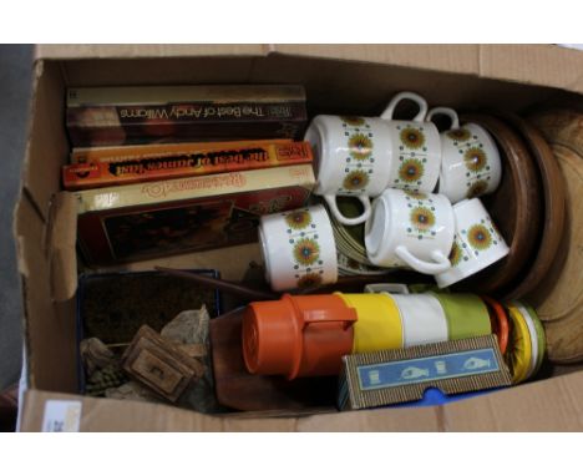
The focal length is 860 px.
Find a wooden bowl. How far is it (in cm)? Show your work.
Location: (548, 208)
Edges: (536, 128), (538, 283)
Size in pixels = √((538 − 536)² + (283 − 128)²) = 155 px
Real size ≈ 19.2 cm
Depth = focal length × real size ÷ size in pixels = 860 × 19.2 ÷ 155 = 106.5 cm
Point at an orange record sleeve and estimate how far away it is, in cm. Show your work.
Location: (177, 162)
Edges: (62, 172), (309, 150)
Size in pixels = √((309 − 62)² + (172 − 150)²) = 248 px
Real size ≈ 30.4 cm
Depth = focal length × real size ÷ size in pixels = 860 × 30.4 ÷ 248 = 105.4 cm
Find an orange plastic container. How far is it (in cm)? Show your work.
Location: (298, 335)
Edges: (243, 343), (351, 328)
Size in pixels = √((351 − 243)² + (343 − 328)²) = 109 px
Real size ≈ 13.3 cm
Depth = focal length × real size ÷ size in pixels = 860 × 13.3 ÷ 109 = 104.9 cm
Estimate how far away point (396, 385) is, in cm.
98.7
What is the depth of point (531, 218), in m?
1.078
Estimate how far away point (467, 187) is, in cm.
114.3
